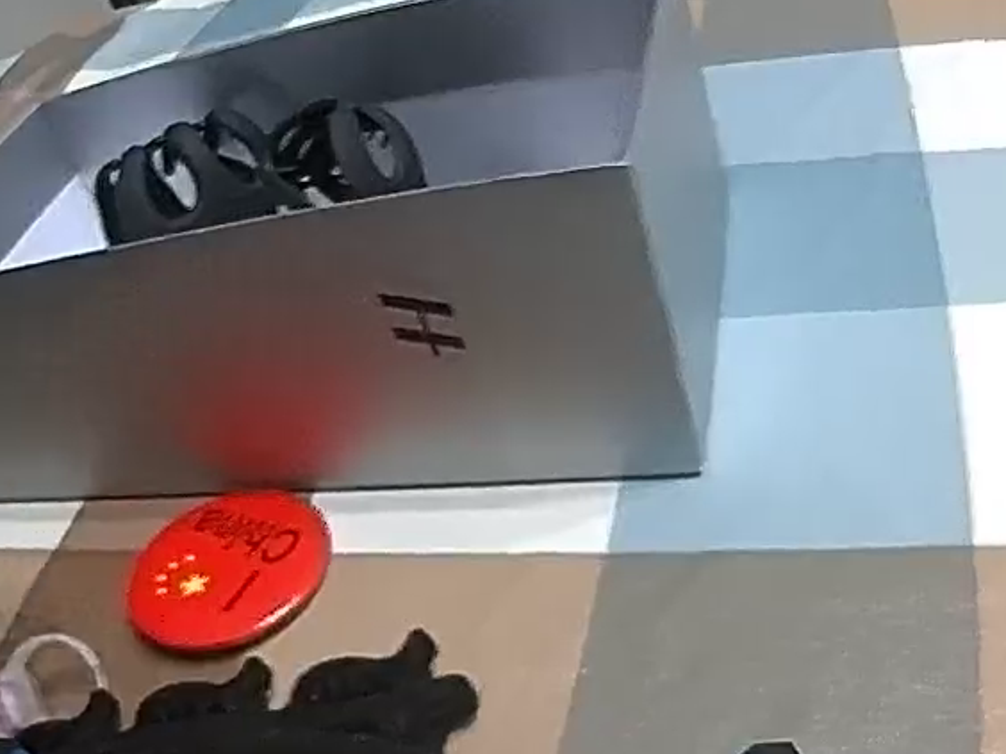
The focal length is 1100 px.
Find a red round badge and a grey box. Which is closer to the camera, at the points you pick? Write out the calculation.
Red round badge: at (232, 564), depth: about 20.9 cm
Grey box: at (519, 314), depth: about 17.7 cm
Depths: 17.7 < 20.9
Answer: grey box
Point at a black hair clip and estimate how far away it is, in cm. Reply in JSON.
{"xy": [361, 717], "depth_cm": 16.9}
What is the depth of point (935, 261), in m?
0.21
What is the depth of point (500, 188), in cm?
16.1
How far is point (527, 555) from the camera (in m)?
0.19
